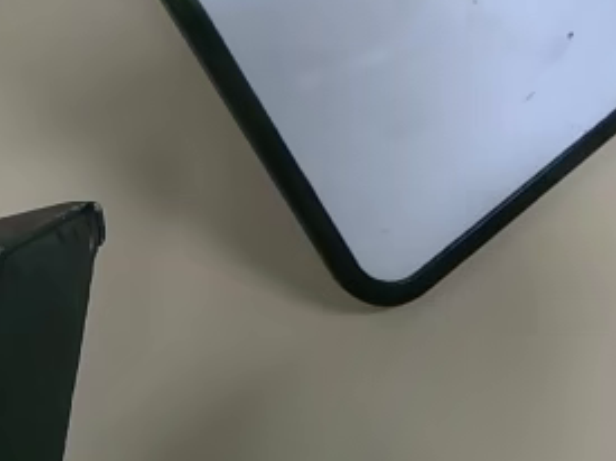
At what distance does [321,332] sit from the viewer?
0.452 feet

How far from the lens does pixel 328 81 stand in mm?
129

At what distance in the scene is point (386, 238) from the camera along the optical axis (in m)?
0.134

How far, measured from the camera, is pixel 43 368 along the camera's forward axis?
8.4 centimetres

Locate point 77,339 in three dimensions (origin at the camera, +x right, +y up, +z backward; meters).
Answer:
(-0.025, -0.012, -0.097)

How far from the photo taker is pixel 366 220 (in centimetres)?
13.3

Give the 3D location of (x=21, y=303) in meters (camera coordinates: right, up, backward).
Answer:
(-0.025, -0.006, -0.078)

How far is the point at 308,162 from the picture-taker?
0.422 ft

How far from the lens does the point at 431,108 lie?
0.136m

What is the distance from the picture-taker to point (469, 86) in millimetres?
138

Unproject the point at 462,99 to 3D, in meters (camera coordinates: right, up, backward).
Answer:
(0.024, 0.021, -0.138)

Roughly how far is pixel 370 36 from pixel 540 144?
1.39 inches

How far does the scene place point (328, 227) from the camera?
5.14 inches
